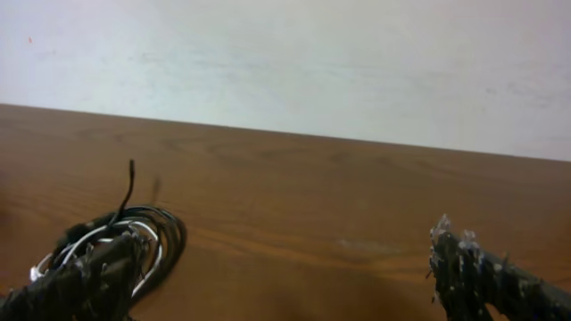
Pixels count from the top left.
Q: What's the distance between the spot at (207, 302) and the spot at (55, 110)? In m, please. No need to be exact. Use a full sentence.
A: The estimated distance from the spot at (55, 110) to the spot at (207, 302) is 0.71 metres.
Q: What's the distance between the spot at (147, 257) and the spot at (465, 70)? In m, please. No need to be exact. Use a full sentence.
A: The estimated distance from the spot at (465, 70) to the spot at (147, 257) is 0.60 metres.
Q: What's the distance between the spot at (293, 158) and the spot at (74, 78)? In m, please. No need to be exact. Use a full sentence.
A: The estimated distance from the spot at (74, 78) to the spot at (293, 158) is 0.56 metres.
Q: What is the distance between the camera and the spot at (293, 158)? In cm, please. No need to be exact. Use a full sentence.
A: The spot at (293, 158) has a depth from the camera of 56 centimetres.
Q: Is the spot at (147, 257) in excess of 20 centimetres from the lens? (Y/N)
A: Y
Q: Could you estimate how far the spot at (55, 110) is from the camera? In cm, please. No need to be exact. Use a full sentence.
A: Looking through the camera, the spot at (55, 110) is about 73 centimetres away.
